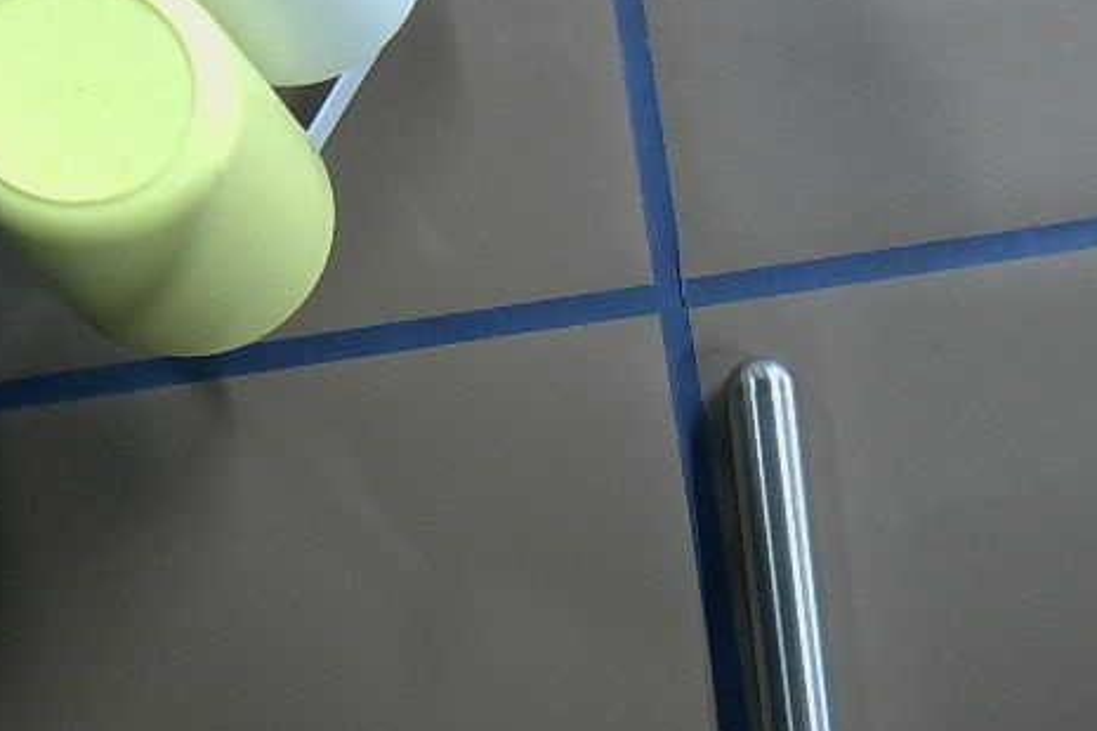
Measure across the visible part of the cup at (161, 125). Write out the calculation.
Actual span ≈ 5.9 cm
Opposite edges: (24, 256), (240, 51)
Span in the image = √((240 − 24)² + (256 − 51)²) = 298 px
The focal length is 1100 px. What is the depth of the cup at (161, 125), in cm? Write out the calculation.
Depth = focal length × actual span / span in the image = 1100 × 5.9 / 298 = 21.8 cm
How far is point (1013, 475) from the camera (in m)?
0.362
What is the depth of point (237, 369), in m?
0.361
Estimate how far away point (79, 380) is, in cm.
36.1
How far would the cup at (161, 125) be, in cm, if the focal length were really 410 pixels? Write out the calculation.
Depth = focal length × actual span / span in the image = 410 × 5.9 / 298 = 8.1 cm
